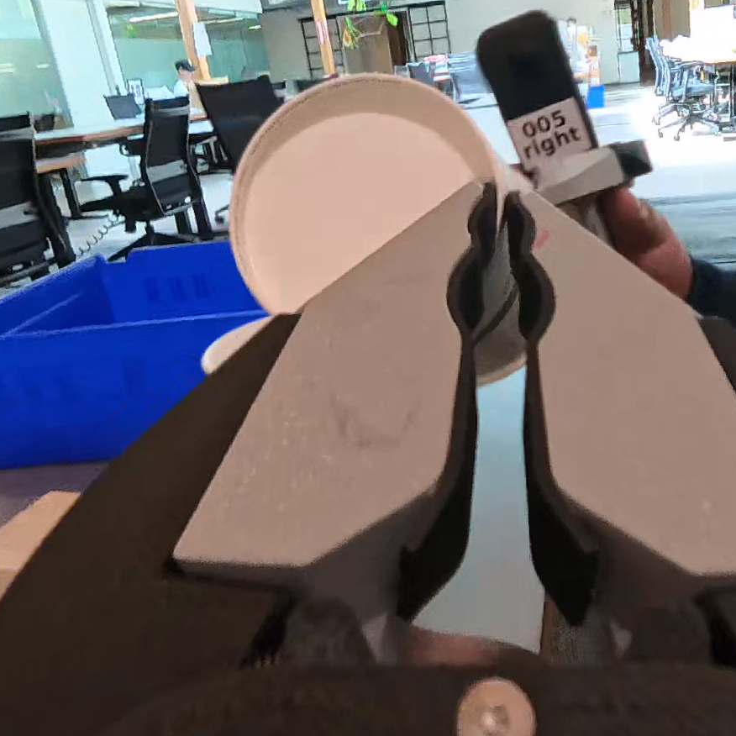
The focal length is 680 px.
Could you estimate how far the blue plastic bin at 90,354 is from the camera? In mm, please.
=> 482 mm.
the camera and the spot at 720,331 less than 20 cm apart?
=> Yes.
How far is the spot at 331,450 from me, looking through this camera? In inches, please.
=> 3.2 in.
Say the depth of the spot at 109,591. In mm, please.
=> 73 mm.
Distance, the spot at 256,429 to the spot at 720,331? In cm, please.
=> 6.1 cm.
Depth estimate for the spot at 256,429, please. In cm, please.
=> 8.4 cm.
